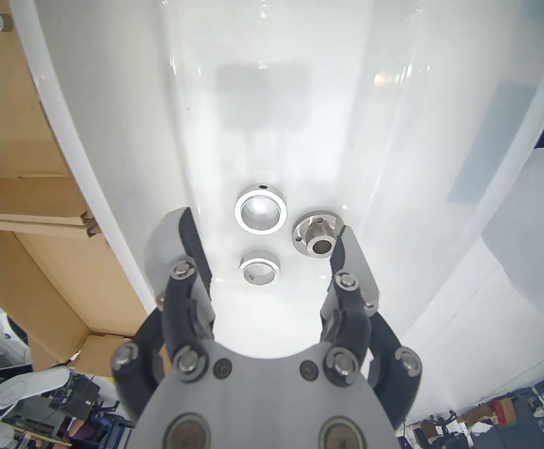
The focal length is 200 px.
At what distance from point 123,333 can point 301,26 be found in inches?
19.17

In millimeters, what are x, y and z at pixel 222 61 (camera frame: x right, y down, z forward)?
(-30, -115, 135)

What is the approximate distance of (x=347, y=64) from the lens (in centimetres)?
13.6

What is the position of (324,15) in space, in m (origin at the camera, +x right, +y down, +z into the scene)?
(0.038, -0.136, 0.120)

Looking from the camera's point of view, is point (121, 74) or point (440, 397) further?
point (440, 397)

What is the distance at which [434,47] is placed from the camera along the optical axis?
126 mm

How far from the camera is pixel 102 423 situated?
9.755 ft

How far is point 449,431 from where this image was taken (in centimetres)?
319.1

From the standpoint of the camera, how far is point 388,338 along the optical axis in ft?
0.246

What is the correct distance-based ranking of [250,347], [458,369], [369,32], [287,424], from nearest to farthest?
1. [287,424]
2. [369,32]
3. [250,347]
4. [458,369]

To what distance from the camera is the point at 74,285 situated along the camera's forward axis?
0.286 m

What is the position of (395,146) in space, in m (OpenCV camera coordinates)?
(0.110, -0.068, 0.166)

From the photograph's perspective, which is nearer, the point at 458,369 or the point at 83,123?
the point at 83,123

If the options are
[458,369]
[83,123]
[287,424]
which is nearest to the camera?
[287,424]

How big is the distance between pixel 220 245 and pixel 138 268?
0.111 m

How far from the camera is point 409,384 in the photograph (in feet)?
0.202

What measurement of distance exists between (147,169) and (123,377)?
0.549 feet

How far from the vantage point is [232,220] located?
0.691ft

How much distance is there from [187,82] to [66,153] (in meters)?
0.100

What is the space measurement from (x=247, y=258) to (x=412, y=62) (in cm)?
21.8

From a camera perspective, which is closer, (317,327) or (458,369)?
(317,327)

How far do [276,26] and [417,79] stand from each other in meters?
0.107

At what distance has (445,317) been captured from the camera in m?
1.518
